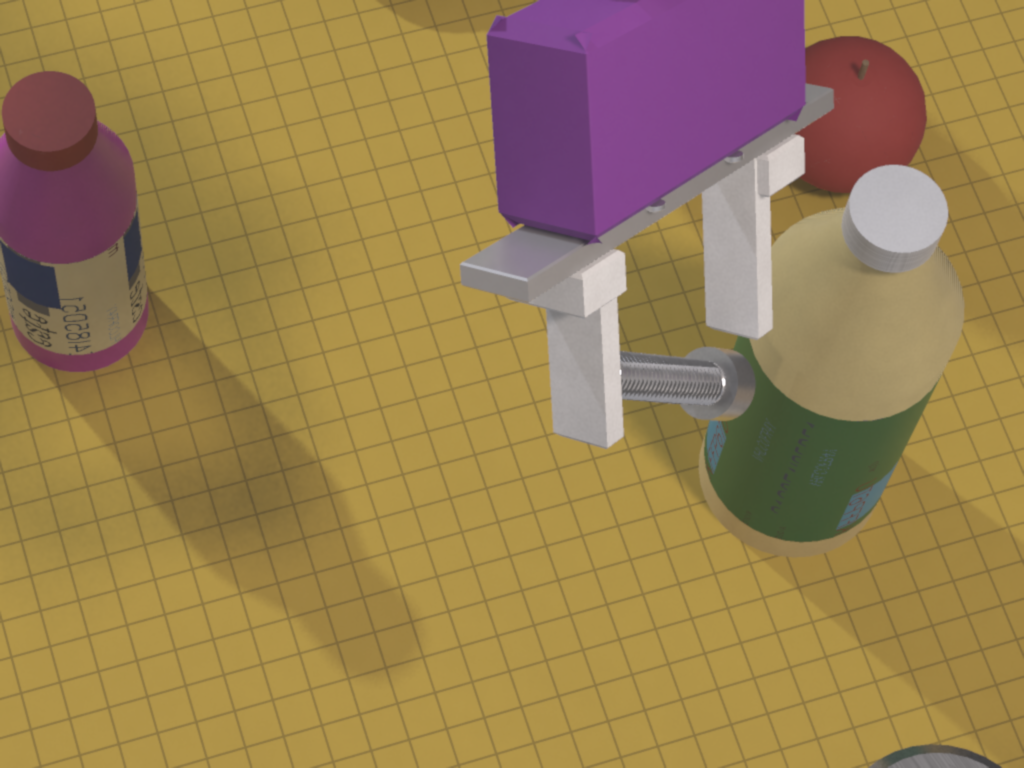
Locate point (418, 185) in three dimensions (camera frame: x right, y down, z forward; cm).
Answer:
(-3.6, -7.6, 105.7)

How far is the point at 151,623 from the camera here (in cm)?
97.6

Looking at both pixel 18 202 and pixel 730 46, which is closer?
pixel 730 46

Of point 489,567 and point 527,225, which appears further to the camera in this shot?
point 489,567

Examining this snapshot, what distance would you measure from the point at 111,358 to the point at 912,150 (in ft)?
1.009

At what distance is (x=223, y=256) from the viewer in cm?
103.9

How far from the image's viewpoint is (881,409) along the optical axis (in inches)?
34.99

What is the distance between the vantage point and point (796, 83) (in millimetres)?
683

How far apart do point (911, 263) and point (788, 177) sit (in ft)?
0.498

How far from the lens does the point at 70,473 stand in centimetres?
99.8

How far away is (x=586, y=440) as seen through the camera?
26.14 inches

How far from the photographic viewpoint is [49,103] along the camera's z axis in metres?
0.895

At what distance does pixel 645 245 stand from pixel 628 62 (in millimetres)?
435

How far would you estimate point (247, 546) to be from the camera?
99.1 centimetres

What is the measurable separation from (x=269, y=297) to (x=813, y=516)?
0.722 ft

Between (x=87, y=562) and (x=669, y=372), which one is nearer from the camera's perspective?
(x=669, y=372)

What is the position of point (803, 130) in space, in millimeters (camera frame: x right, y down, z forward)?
(108, -94, 1031)
